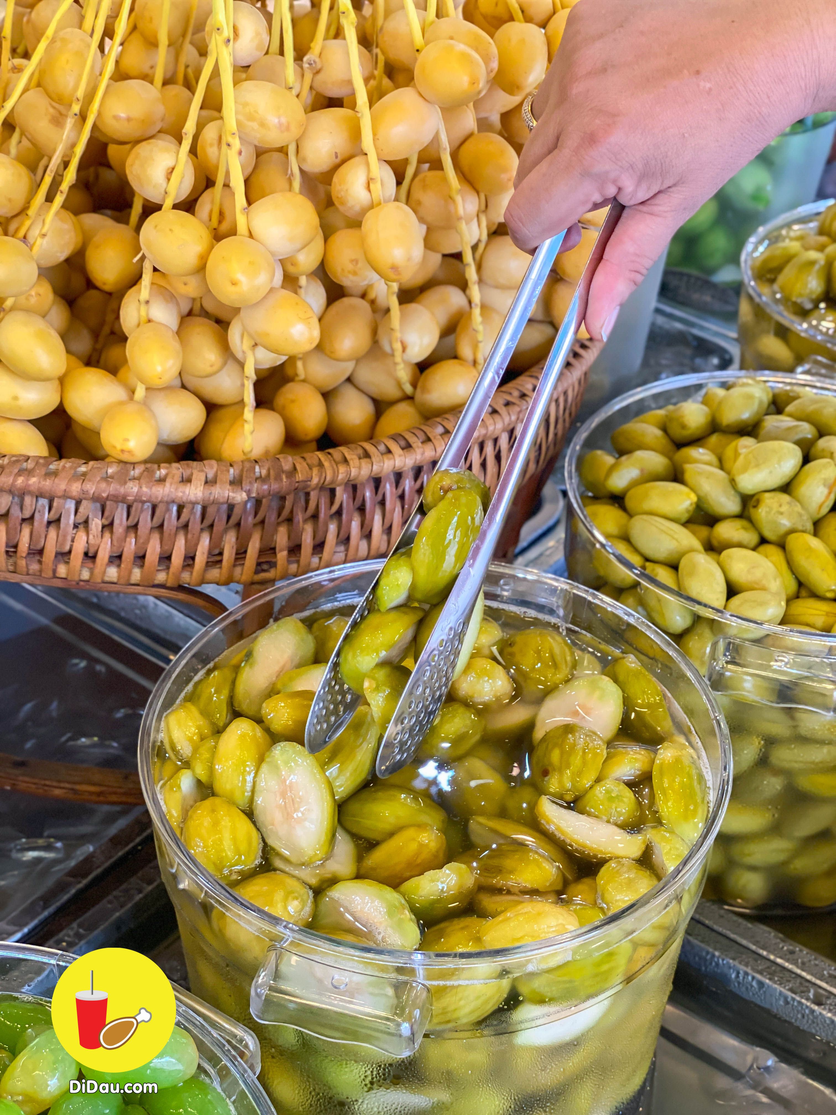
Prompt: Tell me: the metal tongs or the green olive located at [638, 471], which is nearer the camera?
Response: metal tongs

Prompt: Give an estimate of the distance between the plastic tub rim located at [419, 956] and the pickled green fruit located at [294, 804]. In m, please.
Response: 0.081

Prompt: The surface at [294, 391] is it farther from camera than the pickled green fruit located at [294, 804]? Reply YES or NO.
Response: YES

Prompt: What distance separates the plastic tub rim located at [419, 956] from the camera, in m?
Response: 0.533

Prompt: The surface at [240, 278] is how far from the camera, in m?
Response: 0.665

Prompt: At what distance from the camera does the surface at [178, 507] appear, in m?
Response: 0.695

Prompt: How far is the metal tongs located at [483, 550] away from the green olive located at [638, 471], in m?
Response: 0.224

